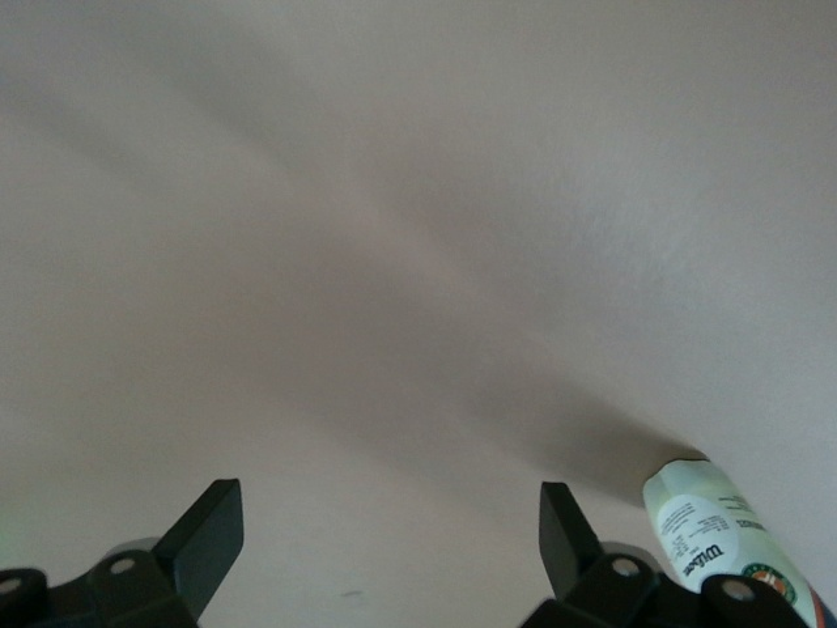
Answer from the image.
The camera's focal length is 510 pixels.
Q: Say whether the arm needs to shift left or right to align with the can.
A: The can is positioned to the gripper's right.
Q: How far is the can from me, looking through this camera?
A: In camera coordinates, the can has a depth of 36.6 cm.
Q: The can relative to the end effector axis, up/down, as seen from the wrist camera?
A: In the gripper's frame, the can sits relative to its pointing line, up or down, at 11.0 cm down.
